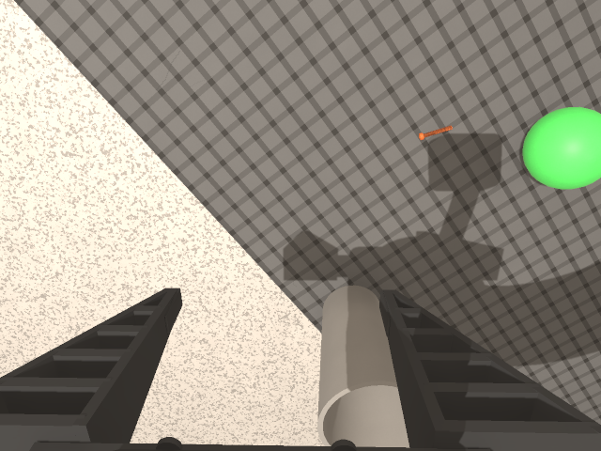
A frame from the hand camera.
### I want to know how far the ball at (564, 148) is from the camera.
0.244 m.

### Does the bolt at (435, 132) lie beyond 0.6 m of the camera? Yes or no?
No.

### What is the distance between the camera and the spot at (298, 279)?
0.330 m.

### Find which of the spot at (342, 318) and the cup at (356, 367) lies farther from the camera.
The spot at (342, 318).

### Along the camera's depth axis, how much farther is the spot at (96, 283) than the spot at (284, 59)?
0.867 m.

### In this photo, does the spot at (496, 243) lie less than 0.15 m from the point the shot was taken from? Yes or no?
No.

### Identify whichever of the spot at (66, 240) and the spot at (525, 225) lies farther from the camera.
The spot at (66, 240).

